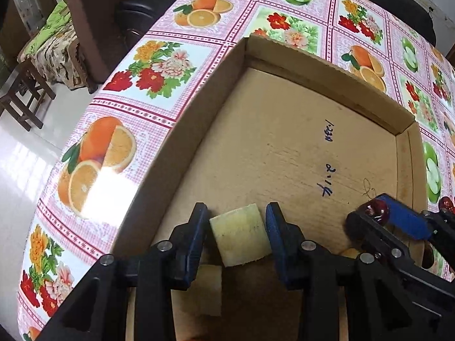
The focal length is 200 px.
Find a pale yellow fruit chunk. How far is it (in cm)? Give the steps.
Position in the image: (240, 237)
Opposite edges: (216, 244), (265, 228)
Apparent size = √((265 − 216)² + (244 − 228)²) = 52 px
Physical size ≈ 2.8 cm
Distance from the camera = focal length × physical size / apparent size = 200 × 2.8 / 52 = 10.8 cm
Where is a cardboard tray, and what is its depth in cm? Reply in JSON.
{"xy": [311, 74], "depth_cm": 17.3}
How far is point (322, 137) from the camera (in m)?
0.163
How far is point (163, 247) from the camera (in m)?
0.076
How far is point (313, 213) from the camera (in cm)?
13.5
